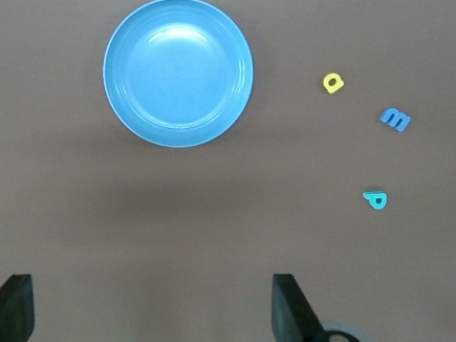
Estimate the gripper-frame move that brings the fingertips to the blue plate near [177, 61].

right: 0.007 m / up: 0.120 m / forward: 0.399 m

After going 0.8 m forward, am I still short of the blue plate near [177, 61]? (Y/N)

N

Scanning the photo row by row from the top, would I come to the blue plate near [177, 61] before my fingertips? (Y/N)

Y

